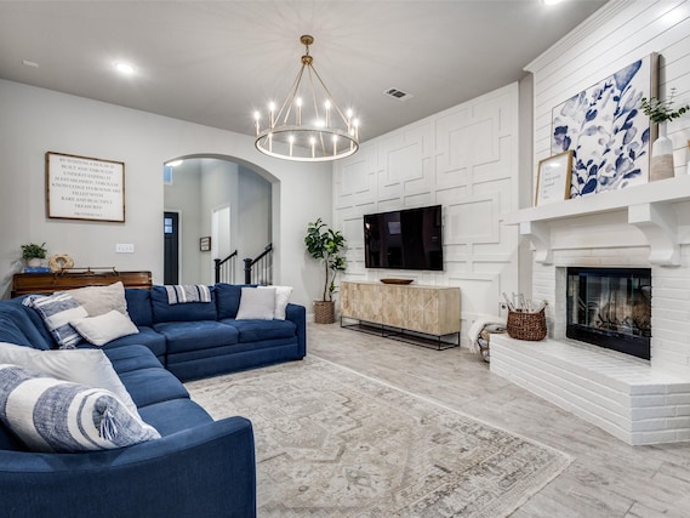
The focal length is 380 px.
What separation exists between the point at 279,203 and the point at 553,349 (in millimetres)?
4510

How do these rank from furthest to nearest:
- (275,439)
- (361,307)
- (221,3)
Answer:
(361,307) → (221,3) → (275,439)

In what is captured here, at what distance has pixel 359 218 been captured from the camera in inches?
248

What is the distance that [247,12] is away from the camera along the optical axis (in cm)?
296

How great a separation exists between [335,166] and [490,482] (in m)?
5.70

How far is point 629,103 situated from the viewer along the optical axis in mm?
2790

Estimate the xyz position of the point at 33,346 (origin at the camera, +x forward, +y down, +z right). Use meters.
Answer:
(2.21, 0.51, -1.81)

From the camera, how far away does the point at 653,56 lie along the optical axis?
2620 millimetres

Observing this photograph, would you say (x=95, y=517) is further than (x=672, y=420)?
No

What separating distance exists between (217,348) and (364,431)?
1729mm

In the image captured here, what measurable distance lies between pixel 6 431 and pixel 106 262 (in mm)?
4248

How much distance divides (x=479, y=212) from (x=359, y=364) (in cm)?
225

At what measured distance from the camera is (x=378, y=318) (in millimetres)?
5328

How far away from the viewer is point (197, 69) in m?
3.87

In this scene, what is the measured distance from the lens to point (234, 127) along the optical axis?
5558 mm

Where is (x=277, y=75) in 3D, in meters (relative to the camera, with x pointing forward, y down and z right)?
(3.98, -1.91, -0.71)

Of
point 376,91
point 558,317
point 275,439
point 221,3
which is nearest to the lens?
point 275,439

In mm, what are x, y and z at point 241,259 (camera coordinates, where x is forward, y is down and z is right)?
(7368, 0, -1988)

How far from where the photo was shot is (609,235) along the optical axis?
9.67ft

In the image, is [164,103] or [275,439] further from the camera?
[164,103]

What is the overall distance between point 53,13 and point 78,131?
180 centimetres

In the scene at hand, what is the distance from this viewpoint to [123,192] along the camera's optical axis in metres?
4.81

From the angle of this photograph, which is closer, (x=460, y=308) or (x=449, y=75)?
(x=449, y=75)
